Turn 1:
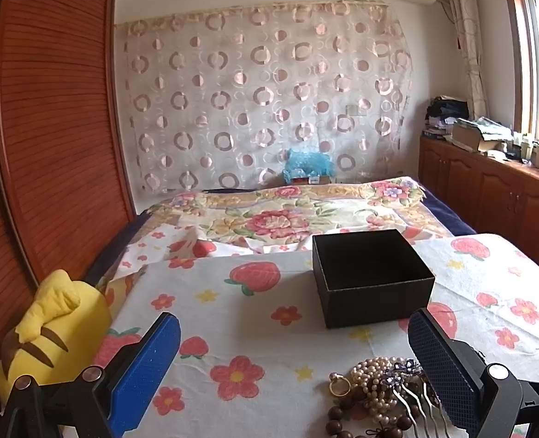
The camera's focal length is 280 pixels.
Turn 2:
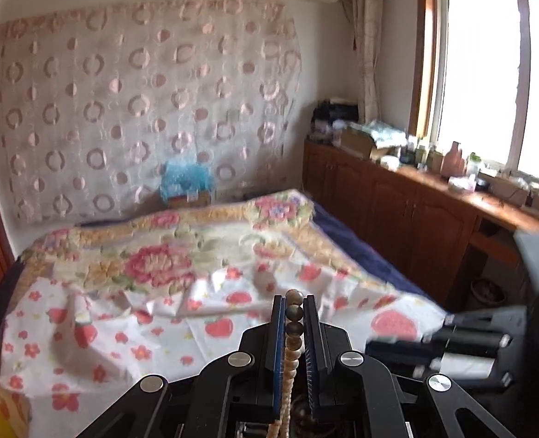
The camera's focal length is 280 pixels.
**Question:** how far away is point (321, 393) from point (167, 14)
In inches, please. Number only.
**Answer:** 83.4

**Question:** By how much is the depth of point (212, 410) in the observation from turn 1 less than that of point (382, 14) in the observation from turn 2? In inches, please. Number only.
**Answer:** 57.4

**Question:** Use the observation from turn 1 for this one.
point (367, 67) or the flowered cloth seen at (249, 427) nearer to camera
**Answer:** flowered cloth seen at (249, 427)

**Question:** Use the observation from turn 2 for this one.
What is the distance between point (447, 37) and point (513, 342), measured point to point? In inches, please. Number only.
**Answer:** 85.8

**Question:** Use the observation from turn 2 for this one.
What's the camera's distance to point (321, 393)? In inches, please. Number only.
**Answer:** 2.6

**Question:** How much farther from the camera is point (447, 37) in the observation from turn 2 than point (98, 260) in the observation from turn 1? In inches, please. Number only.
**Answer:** 19.7

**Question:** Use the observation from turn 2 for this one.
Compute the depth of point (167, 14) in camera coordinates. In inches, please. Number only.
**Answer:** 57.3

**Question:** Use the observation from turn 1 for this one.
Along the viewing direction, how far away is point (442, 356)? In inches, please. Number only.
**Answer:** 2.7

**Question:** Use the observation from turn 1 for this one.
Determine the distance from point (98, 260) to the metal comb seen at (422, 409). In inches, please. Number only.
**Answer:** 41.9

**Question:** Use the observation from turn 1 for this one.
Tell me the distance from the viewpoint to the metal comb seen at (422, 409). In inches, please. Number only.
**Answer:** 7.2

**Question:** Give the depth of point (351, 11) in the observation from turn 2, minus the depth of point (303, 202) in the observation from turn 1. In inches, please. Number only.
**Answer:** 17.1

